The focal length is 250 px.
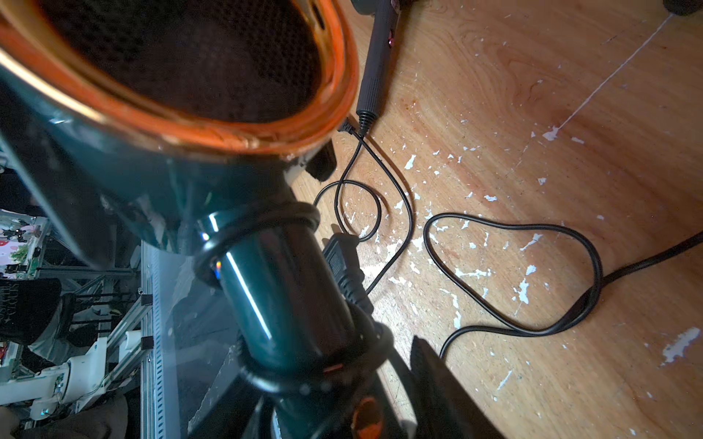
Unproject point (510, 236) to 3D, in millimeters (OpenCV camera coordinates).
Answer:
(164, 21, 242)

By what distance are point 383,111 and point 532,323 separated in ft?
0.96

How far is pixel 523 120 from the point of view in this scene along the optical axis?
0.26 meters

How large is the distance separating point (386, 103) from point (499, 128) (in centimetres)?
15.7

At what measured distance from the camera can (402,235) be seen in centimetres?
30.6

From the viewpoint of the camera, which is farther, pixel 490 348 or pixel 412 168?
pixel 412 168

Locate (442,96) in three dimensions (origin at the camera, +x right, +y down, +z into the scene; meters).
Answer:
(0.126, -0.140, 0.314)

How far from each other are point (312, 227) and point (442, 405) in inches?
2.26

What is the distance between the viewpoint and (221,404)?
0.07 metres

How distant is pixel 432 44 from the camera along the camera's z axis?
0.34 meters

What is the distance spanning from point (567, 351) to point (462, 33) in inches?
13.54

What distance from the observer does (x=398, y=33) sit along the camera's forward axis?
1.237 ft

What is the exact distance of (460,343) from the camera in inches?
9.69

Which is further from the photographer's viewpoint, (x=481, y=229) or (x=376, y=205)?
(x=376, y=205)

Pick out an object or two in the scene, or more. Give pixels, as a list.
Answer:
- plug [341,262]

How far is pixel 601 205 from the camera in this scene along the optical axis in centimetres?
20.9

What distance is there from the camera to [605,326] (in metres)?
0.19

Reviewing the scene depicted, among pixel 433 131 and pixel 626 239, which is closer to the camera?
pixel 626 239
